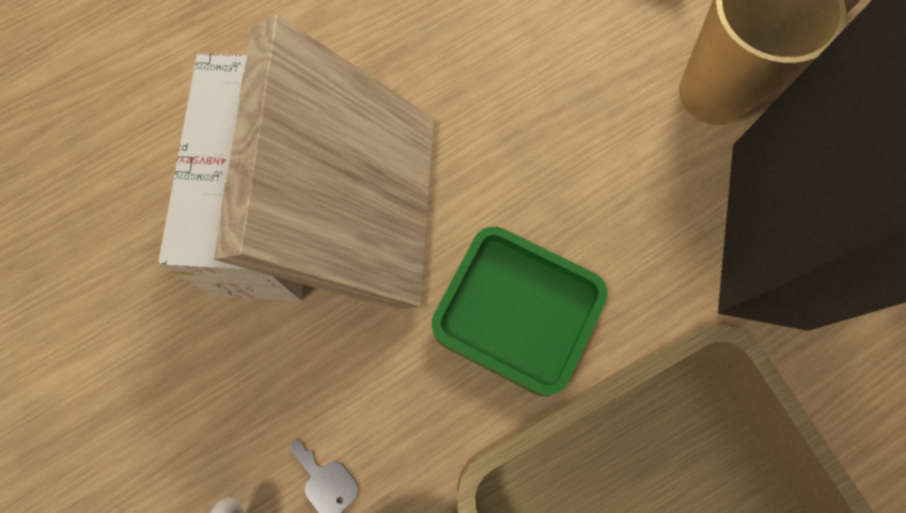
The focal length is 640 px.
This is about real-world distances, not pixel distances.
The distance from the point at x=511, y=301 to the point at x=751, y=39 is 22.5 centimeters.
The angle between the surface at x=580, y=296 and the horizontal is 0°.
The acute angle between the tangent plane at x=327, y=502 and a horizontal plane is 0°.
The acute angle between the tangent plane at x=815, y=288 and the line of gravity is 0°.
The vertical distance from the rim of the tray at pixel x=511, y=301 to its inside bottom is 1.2 centimeters.
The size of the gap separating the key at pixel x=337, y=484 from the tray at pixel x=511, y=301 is 8.8 centimeters.
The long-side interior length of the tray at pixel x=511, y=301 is 7.5 centimeters.
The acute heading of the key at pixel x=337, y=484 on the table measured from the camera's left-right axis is 49°.
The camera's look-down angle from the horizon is 75°.
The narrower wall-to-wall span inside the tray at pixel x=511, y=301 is 6.7 centimeters.
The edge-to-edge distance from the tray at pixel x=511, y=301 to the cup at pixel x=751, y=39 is 13.1 centimeters.
